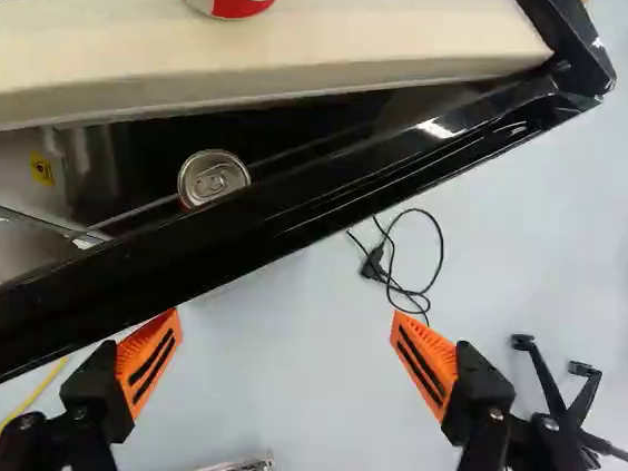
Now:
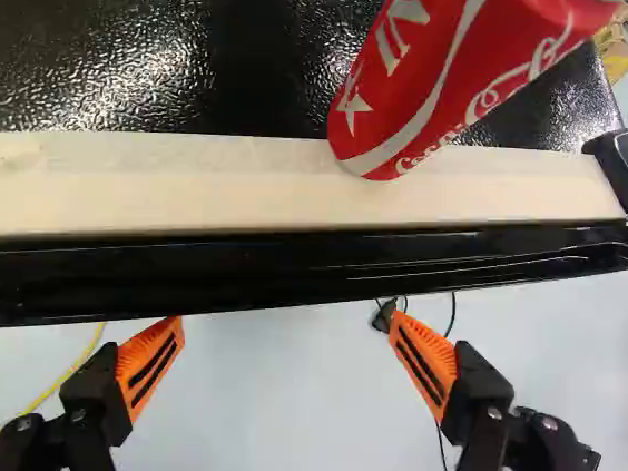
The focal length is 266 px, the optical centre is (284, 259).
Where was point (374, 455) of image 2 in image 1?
[377, 396]
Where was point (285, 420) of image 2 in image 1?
[286, 373]
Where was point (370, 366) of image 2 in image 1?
[364, 313]
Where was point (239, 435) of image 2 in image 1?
[244, 392]
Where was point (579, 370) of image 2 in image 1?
[578, 294]
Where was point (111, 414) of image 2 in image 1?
on the gripper
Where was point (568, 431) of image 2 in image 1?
on the gripper
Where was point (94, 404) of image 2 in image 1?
on the gripper
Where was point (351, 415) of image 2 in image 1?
[350, 361]
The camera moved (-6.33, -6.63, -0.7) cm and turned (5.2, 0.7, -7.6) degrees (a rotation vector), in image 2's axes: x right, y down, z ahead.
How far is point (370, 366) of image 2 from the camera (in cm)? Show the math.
Same point in image 1: (364, 313)
Lens distortion: small
With the camera's turn undone = (364, 313) rotated by (-5.2, -0.7, 7.6) degrees = (353, 349)
Shift in x = 353 − 370 = -17 px
Pixels from centre = 353 − 284 = 69 px
Depth = (focal length × move right − pixels from centre × move ahead) / shift = (266 × (-6.33) − 69 × (-0.7)) / (-17) = (-1683.78 − (-48.3)) / (-17) = -1635.48 / (-17) = 96.2 cm
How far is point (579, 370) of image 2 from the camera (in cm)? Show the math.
Same point in image 1: (578, 294)
Lens distortion: too large to triangulate
Depth by eye ≈ 115.4 cm
